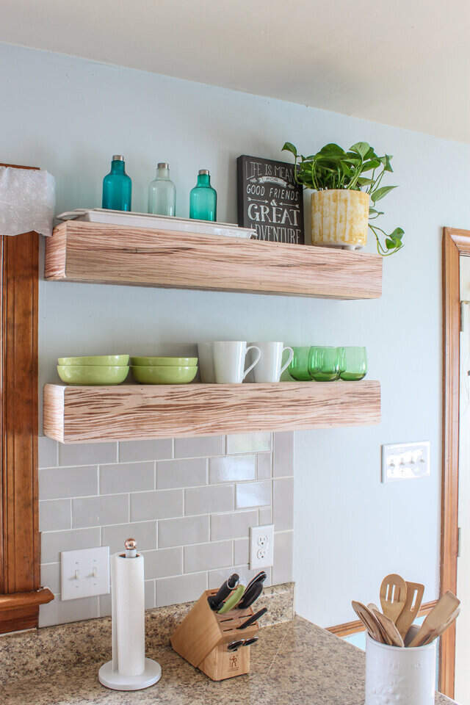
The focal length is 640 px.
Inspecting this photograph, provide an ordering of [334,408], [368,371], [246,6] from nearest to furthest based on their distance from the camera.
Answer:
[246,6] → [334,408] → [368,371]

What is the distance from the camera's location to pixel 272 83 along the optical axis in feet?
5.65

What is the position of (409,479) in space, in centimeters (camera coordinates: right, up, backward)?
(56, -41, -208)

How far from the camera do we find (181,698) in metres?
1.35

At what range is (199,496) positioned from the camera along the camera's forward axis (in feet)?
5.52

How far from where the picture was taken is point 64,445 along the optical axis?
1527 millimetres

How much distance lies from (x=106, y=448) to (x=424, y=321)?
1140 mm

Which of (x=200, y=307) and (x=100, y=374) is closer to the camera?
(x=100, y=374)

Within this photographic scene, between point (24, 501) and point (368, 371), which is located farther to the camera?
point (368, 371)

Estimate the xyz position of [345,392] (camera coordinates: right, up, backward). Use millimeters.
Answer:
(287, -104, -1671)

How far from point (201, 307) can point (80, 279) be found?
40 cm

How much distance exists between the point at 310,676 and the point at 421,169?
1557mm

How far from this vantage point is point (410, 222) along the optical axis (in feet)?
6.84

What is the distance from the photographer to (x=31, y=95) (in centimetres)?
150

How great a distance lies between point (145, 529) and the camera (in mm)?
1612

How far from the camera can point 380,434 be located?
6.62ft

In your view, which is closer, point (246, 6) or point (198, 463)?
point (246, 6)

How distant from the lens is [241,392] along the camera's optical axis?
1.52 metres

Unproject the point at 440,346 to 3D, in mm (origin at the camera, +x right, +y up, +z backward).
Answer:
(687, 21, -2150)

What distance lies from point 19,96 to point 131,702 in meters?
1.36

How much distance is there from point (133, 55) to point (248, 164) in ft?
1.30

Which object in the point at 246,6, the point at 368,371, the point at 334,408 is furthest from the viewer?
the point at 368,371

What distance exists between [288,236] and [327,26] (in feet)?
1.78
